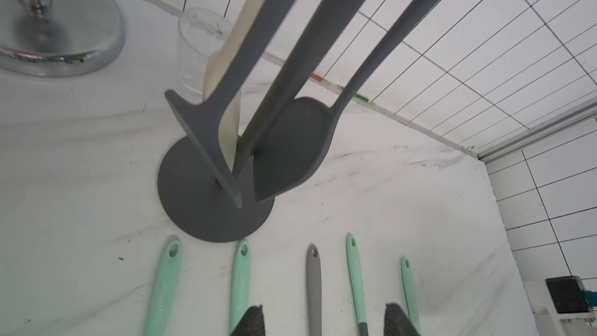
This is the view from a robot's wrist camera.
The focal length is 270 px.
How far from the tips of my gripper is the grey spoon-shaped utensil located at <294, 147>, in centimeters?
About 15.4cm

